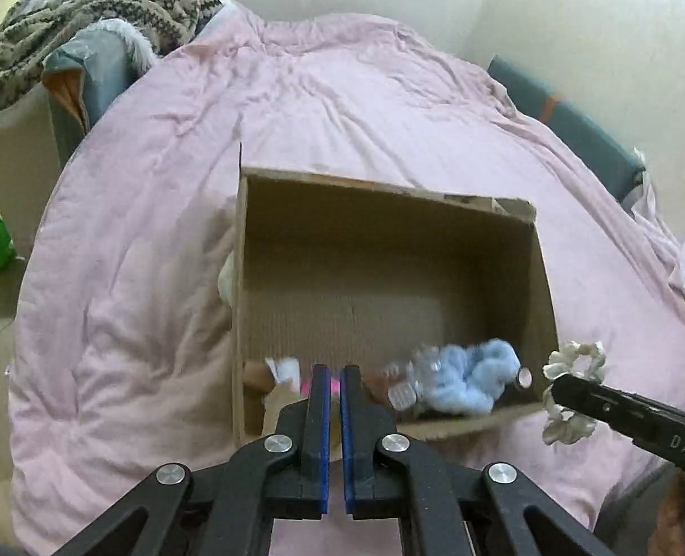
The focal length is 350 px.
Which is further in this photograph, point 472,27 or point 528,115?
point 472,27

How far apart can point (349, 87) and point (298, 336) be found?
85.7cm

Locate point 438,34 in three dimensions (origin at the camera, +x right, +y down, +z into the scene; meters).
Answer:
(0.510, -1.271, 1.442)

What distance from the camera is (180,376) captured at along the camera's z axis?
0.28m

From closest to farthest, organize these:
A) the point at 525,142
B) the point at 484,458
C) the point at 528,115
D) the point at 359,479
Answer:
the point at 359,479 < the point at 484,458 < the point at 525,142 < the point at 528,115

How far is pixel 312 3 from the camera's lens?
120.2 cm

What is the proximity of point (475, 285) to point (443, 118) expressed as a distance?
2.544 feet

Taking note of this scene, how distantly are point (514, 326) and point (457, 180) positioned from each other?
0.40 metres

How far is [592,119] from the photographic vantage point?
1.00 m

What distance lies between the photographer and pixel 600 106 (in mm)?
960

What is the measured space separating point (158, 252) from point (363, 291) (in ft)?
0.72

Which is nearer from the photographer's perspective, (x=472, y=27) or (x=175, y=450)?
(x=175, y=450)

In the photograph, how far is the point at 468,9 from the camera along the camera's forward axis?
1.34 m

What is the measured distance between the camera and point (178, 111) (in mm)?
474

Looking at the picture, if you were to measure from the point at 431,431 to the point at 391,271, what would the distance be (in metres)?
0.18

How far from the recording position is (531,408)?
0.26 m

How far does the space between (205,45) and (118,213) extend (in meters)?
0.58

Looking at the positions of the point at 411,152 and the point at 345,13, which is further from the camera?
the point at 345,13

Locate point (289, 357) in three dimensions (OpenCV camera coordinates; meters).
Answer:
(-0.047, 0.070, 0.297)

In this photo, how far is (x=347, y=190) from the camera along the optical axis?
25.5 cm

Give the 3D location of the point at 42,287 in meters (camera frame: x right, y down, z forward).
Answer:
(-0.295, 0.009, 0.247)

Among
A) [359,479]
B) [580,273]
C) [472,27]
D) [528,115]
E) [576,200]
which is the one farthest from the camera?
[472,27]

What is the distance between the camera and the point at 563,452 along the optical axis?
0.984 ft
